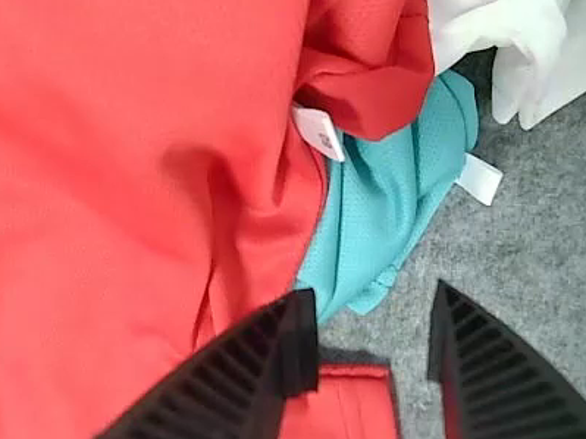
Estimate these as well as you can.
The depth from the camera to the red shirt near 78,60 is 13.4 cm.
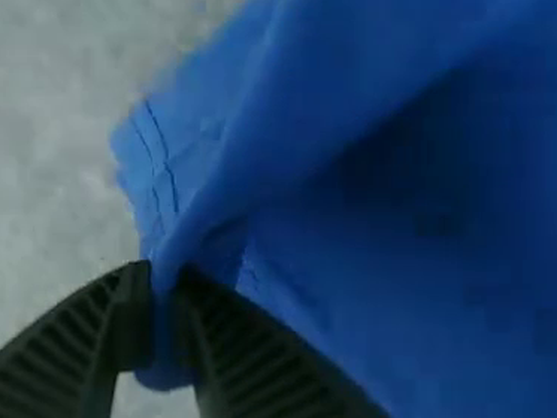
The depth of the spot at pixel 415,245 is 17.1 cm.
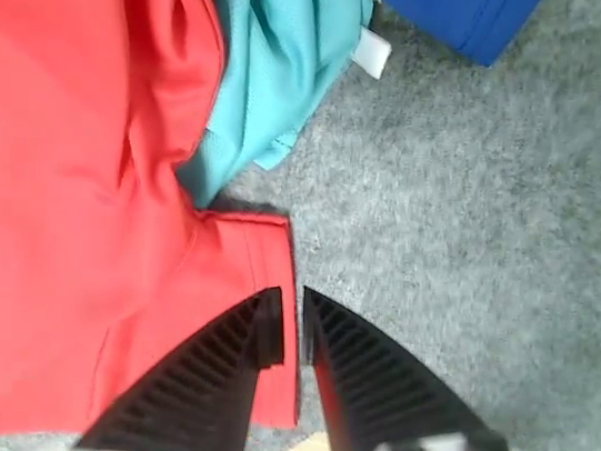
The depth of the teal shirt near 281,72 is 16.5 cm.
